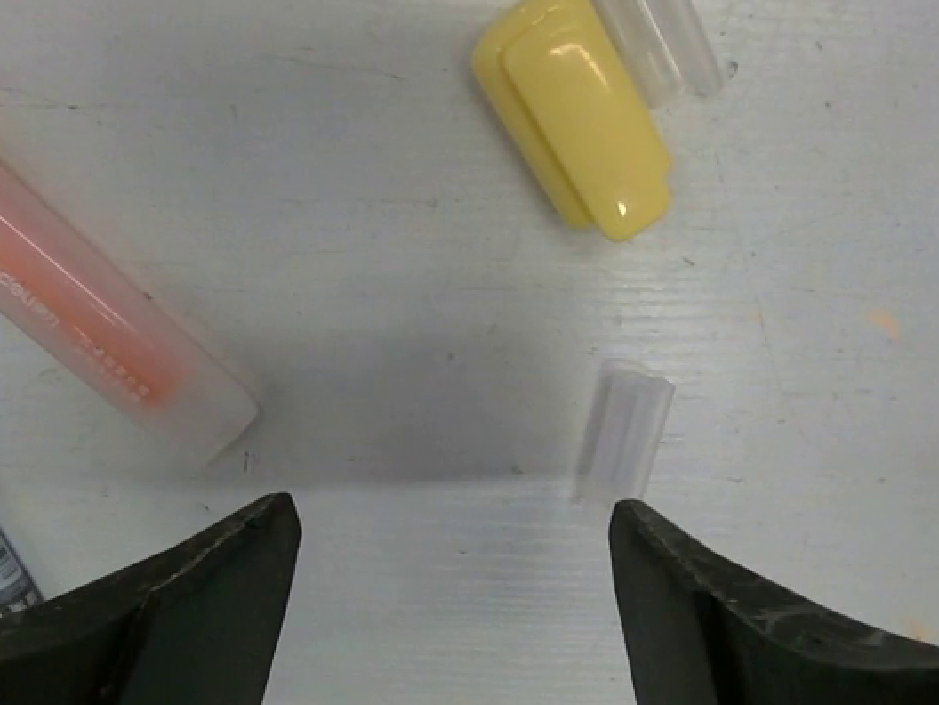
I want to know the distance between the gripper fingertips and the yellow marker at (x=553, y=79).
A) 20 inches
B) 6 inches
C) 11 inches
D) 3 inches
=> D
